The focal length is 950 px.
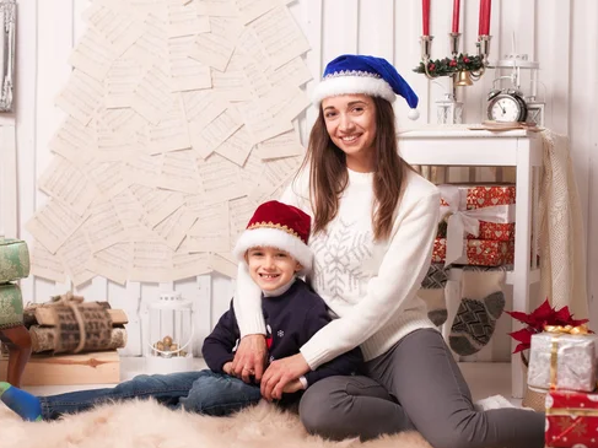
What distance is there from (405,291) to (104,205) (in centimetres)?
149

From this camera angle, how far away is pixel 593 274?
3353 millimetres

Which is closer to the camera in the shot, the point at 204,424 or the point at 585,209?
the point at 204,424

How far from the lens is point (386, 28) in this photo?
332cm

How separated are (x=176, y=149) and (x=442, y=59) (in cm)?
97

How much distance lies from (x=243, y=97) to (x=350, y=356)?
1.40 metres

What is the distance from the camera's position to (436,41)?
10.9ft

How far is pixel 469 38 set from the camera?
3.31 m

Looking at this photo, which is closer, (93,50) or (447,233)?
(447,233)

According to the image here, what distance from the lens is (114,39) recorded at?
3306 millimetres

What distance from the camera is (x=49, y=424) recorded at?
2072mm

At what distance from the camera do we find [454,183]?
3043mm

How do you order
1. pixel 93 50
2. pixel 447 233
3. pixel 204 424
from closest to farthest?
pixel 204 424 → pixel 447 233 → pixel 93 50

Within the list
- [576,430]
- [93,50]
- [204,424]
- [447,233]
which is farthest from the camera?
[93,50]

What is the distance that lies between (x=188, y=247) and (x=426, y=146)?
975mm

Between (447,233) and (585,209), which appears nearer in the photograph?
(447,233)

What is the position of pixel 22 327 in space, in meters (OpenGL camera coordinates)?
(-0.79, -0.29, -2.68)

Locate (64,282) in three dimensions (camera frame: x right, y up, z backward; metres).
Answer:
(-0.83, -0.21, -3.34)

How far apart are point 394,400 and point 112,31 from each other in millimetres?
1784

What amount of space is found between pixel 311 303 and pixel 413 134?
2.64 ft

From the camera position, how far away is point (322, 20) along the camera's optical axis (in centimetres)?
332

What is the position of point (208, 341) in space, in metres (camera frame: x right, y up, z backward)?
(-0.22, -0.29, -2.32)

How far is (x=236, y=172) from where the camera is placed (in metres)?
3.33
